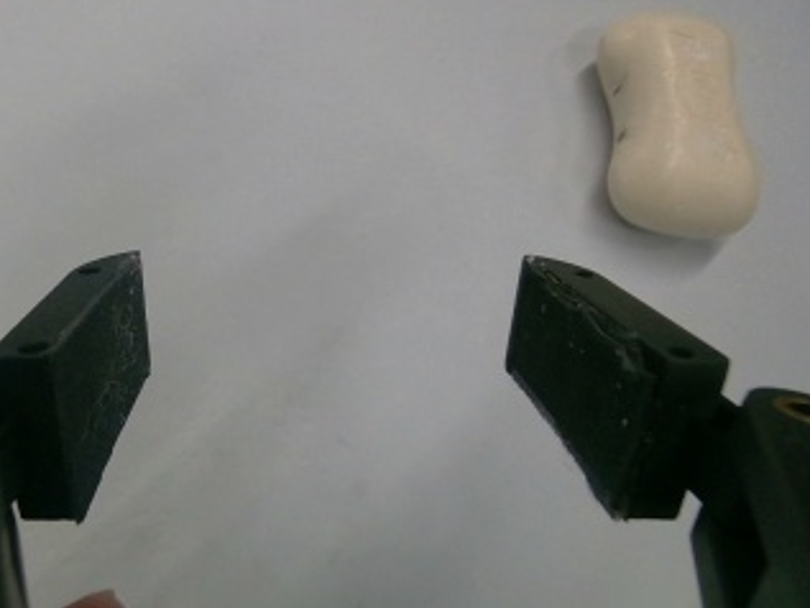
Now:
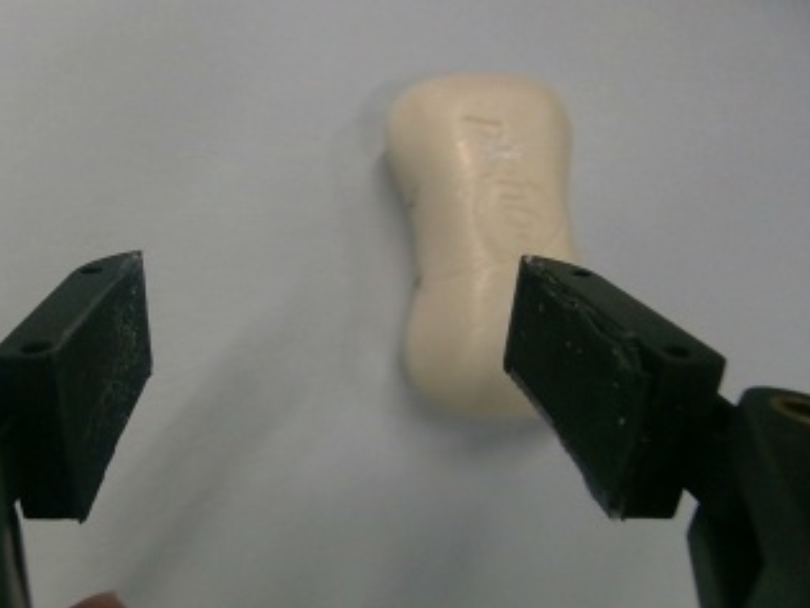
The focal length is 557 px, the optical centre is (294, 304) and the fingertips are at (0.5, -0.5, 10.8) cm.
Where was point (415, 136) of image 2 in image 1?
[630, 42]
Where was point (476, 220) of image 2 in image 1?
[676, 91]
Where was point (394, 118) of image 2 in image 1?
[612, 34]
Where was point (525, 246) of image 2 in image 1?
[709, 112]
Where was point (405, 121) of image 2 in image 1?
[622, 34]
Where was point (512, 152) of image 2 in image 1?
[702, 55]
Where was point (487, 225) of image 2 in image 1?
[684, 94]
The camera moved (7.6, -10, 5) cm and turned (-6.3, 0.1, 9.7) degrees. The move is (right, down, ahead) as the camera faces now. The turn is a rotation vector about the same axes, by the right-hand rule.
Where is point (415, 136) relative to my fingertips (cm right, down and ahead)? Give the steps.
Same point in image 1: (630, 42)
Lens distortion: small
Without the rotation = (630, 42) rotated by (6.3, -0.1, -9.7) degrees = (594, -95)
Disparity in y = -95 − 136 = -231 px
Pixels from centre = -95 − 304 = -399 px
Depth = (focal length × move down − pixels from centre × move ahead) / disparity = (557 × (-10) − (-399) × 5) / (-231) = (-5570 − (-1995)) / (-231) = -3575 / (-231) = 15.5 cm
Right of the camera = (x − centre x) × depth / focal length = (415 − 294) × 15.5 / 557 = 3.4 cm
Down from the camera = (y − centre y) × depth / focal length = (136 − 304) × 15.5 / 557 = -4.7 cm
From the fingertips = (right, down, depth) − fingertips = (3.4, -4.7, 15.5) − (0.5, -0.5, 10.8) = (2.9, -4.2, 4.7) cm
Between the fingers? no
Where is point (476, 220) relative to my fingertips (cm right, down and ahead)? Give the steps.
Same point in image 1: (676, 91)
Lens distortion: small
Without the rotation = (676, 91) rotated by (6.3, -0.1, -9.7) degrees = (647, -48)
Disparity in y = -48 − 220 = -268 px
Pixels from centre = -48 − 304 = -352 px
Depth = (focal length × move down − pixels from centre × move ahead) / disparity = (557 × (-10) − (-352) × 5) / (-268) = (-5570 − (-1760)) / (-268) = -3810 / (-268) = 14.2 cm
Right of the camera = (x − centre x) × depth / focal length = (476 − 294) × 14.2 / 557 = 4.6 cm
Down from the camera = (y − centre y) × depth / focal length = (220 − 304) × 14.2 / 557 = -2.1 cm
From the fingertips = (right, down, depth) − fingertips = (4.6, -2.1, 14.2) − (0.5, -0.5, 10.8) = (4.1, -1.6, 3.4) cm
Between the fingers? no
